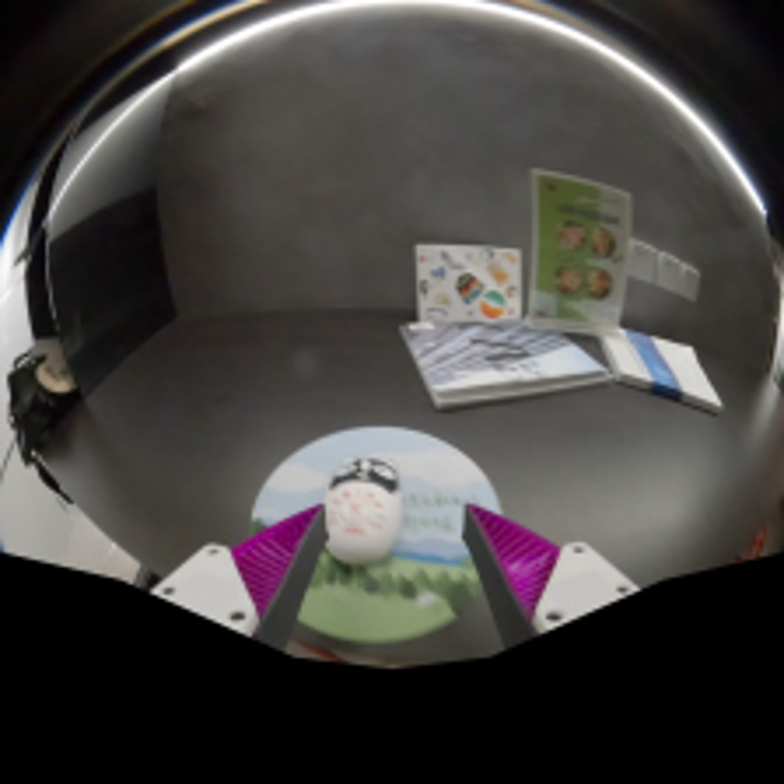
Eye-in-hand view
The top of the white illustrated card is 137 millimetres above the table.
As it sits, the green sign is 304 millimetres tall.
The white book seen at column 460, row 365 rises 24 millimetres from the table.
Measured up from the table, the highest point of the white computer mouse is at 39 millimetres.
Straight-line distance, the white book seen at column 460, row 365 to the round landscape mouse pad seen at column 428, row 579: 296 millimetres.
